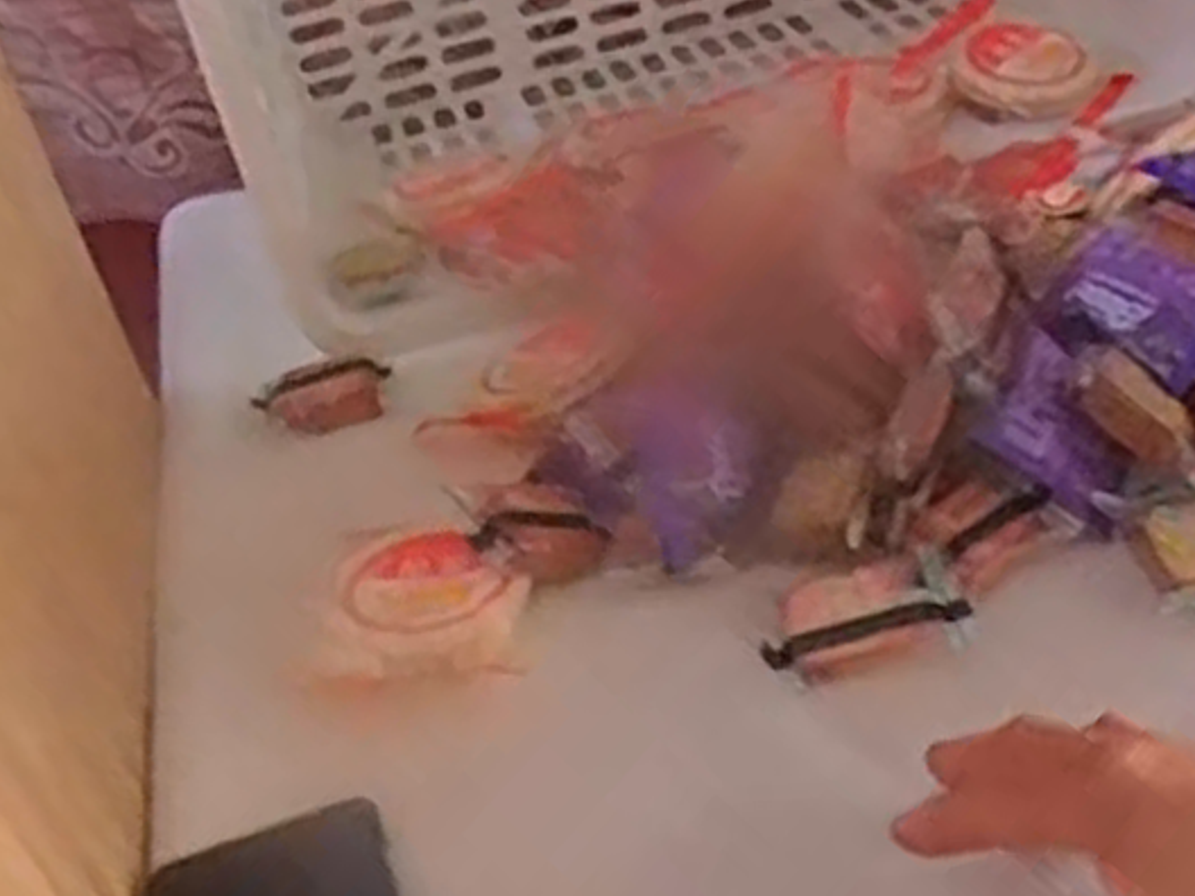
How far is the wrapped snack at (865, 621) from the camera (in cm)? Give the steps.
Edge pixels: (762, 662), (962, 588)
Physical size: about 7.6 cm
Size in pixels = sqrt((962 - 762)^2 + (662 - 588)^2) = 213 px
Focal length: about 1510 px
Distance from the camera = focal length * physical size / size in pixels = 1510 * 7.6 / 213 = 53.9 cm
